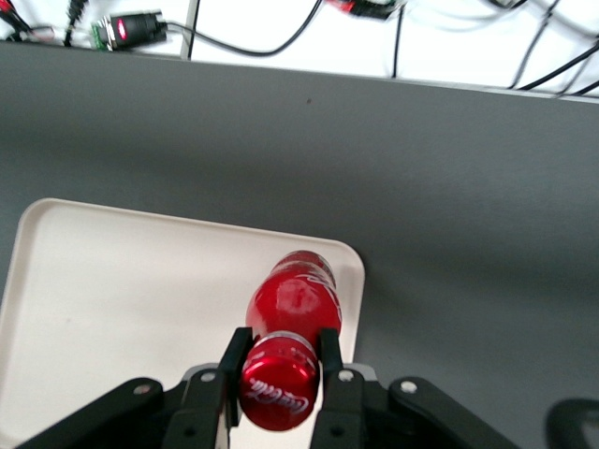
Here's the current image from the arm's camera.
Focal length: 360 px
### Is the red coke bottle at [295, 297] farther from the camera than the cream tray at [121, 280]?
No

